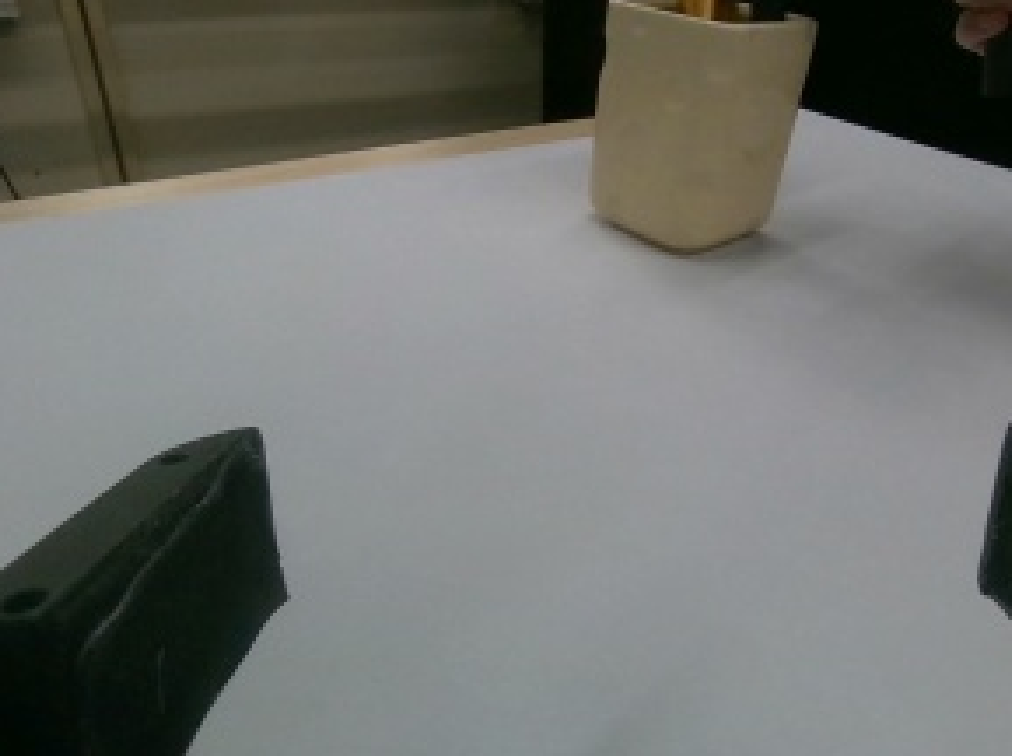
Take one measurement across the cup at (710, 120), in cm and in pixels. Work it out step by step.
True span ≈ 9.9 cm
Edge pixels: (595, 107), (794, 130)
Span in the image = √((794 - 595)² + (130 - 107)²) = 200 px
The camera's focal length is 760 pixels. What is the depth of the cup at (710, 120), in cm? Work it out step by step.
Depth = focal length · true span / span in the image = 760 · 9.9 / 200 = 37.6 cm
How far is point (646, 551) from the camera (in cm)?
21.5
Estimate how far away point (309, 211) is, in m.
0.398
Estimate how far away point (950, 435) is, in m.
0.276
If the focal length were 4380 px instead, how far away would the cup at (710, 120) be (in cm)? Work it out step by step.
Depth = focal length · true span / span in the image = 4380 · 9.9 / 200 = 216.8 cm
